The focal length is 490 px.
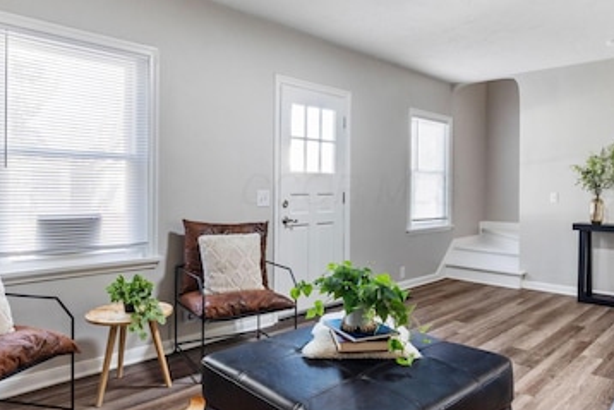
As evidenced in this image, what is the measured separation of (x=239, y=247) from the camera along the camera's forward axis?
11.4 ft

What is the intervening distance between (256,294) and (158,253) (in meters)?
0.74

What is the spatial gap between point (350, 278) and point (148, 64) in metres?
2.20

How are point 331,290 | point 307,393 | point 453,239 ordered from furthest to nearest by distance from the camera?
point 453,239 > point 331,290 > point 307,393

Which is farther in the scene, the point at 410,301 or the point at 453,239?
the point at 453,239

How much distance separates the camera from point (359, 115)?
486 centimetres

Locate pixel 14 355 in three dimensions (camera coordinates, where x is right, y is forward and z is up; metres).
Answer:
(-1.23, 2.23, -0.64)

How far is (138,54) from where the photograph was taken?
3294 millimetres

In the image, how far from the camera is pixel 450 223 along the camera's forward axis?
6152 mm

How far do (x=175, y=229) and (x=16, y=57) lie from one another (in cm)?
139

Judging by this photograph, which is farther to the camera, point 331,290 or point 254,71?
point 254,71

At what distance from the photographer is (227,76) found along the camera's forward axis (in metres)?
3.76

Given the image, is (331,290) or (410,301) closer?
(331,290)

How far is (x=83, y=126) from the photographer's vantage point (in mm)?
3122

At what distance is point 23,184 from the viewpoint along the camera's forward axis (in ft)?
9.65

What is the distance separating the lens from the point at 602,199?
190 inches

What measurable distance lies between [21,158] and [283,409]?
7.21 feet

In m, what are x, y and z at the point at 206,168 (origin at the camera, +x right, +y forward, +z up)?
(-0.72, 3.68, 0.27)

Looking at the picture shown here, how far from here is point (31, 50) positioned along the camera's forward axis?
2.91 meters

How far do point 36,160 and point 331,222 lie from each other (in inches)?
98.3

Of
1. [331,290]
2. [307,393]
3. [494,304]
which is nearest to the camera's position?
[307,393]

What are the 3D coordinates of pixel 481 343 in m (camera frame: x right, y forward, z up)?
(1.32, 3.60, -1.04)

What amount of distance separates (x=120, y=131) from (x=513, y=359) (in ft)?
9.94
